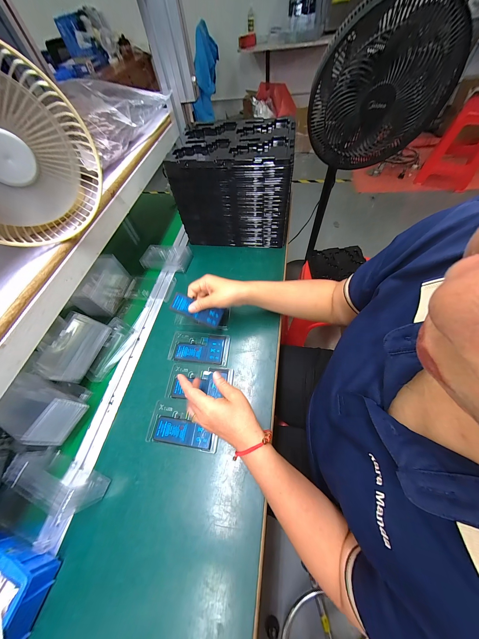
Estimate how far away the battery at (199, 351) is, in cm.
45.9
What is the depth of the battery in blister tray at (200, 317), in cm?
43.0
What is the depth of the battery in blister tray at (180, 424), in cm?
38.3
